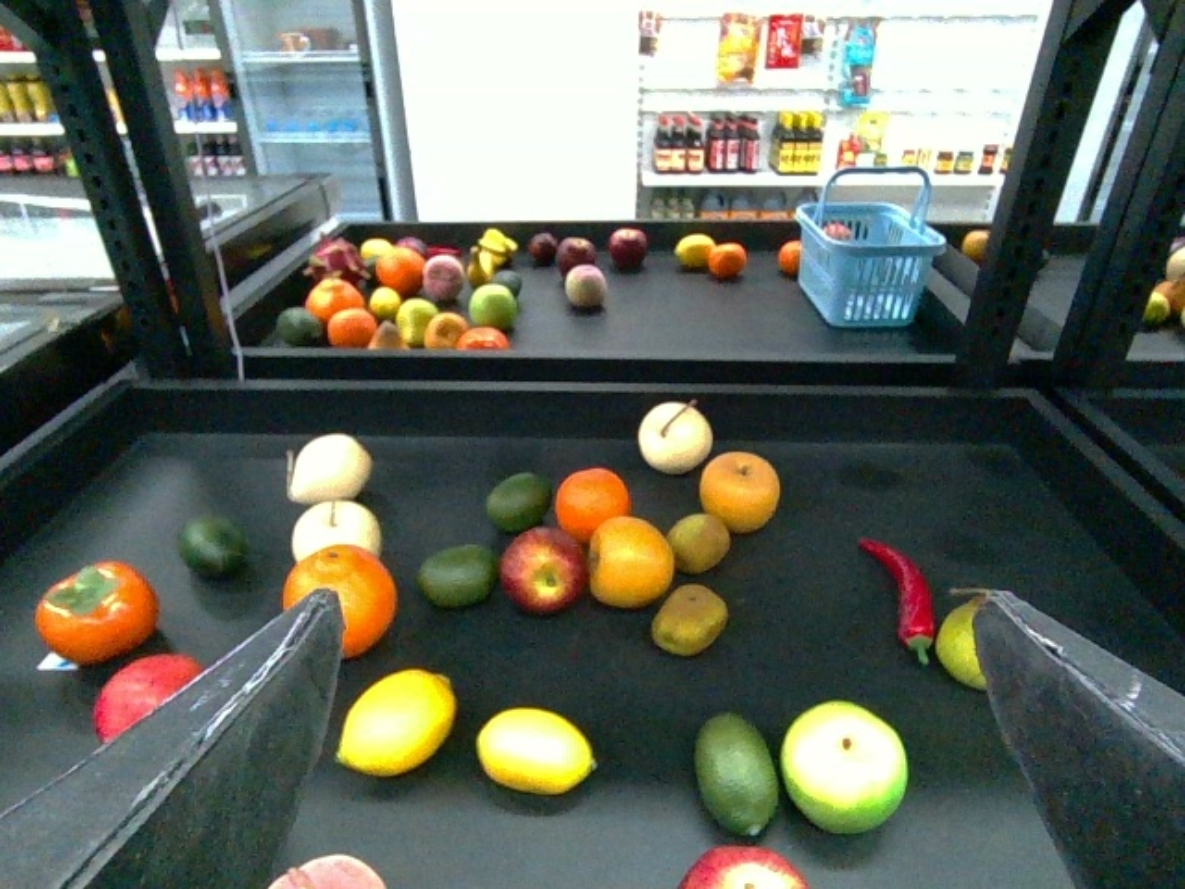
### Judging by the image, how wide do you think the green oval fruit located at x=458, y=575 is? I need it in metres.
About 0.07 metres

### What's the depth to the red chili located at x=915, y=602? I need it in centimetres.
About 67 centimetres

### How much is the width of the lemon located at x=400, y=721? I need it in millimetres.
About 72 millimetres

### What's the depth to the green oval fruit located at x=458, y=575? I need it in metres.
About 0.69 metres

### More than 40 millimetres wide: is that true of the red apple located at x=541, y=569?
Yes

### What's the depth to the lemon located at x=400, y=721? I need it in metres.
About 0.53 metres

